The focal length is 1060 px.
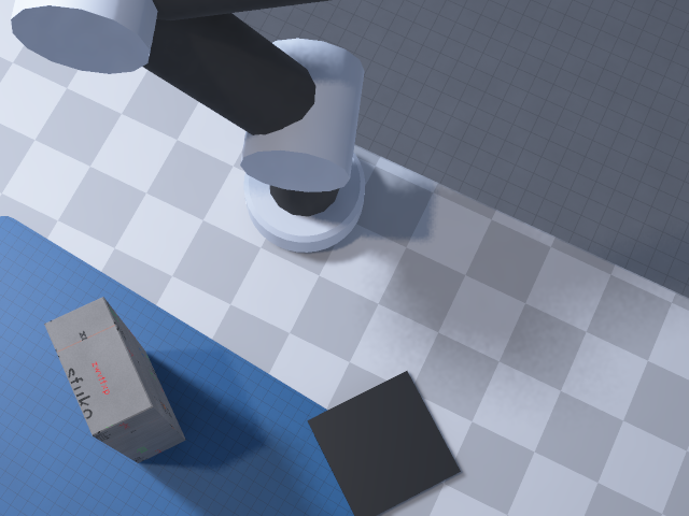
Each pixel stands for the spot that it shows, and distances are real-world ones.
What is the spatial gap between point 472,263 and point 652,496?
22.5cm

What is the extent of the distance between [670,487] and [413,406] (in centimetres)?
20.4

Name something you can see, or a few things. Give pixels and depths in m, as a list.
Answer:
- tile (383, 446): 0.809 m
- box (114, 382): 0.646 m

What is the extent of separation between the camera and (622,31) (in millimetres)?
1744

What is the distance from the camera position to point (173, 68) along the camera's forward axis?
1.987ft

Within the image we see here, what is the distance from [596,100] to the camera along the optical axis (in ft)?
5.605

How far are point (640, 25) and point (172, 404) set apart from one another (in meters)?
1.222

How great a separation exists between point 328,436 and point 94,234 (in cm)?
25.0

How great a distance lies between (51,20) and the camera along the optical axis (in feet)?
1.773

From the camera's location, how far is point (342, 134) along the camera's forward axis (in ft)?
2.263

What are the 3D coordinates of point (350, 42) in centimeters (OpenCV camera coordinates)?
(1.0, -35.1, 172.5)

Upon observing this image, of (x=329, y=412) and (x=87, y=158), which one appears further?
(x=87, y=158)

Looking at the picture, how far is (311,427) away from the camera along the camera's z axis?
0.811 metres

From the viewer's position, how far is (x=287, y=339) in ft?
2.746

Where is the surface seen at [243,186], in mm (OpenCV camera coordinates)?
(-80, -57, 839)

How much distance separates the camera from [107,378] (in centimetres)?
64.7

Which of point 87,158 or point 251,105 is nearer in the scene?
point 251,105
